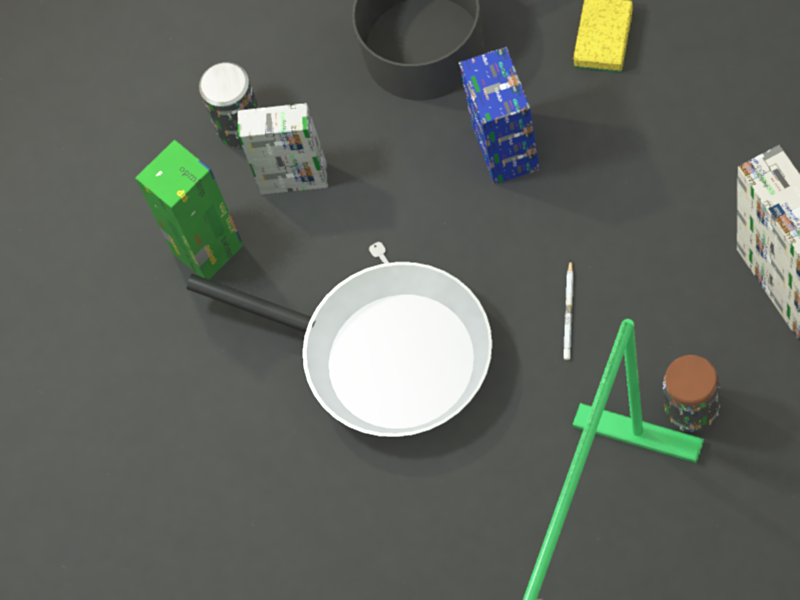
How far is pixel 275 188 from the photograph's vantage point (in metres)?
3.061

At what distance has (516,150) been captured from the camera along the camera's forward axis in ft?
9.756

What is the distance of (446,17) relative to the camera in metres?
3.151

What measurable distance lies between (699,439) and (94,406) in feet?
2.553

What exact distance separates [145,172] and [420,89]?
42.3 cm

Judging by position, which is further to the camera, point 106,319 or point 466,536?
point 106,319

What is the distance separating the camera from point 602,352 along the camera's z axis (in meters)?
2.915

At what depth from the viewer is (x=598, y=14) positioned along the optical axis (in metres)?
3.097

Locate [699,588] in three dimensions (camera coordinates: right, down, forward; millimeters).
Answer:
(361, 347, 2769)

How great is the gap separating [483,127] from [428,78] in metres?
0.185

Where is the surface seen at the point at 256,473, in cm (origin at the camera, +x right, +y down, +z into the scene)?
(-18.1, 21.9, 290.6)

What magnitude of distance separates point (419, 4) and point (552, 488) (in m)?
0.733

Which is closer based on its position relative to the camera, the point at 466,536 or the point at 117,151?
the point at 466,536

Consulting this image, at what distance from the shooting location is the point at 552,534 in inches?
96.99

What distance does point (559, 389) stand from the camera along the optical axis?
2902mm

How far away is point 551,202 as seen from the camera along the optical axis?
118.69 inches
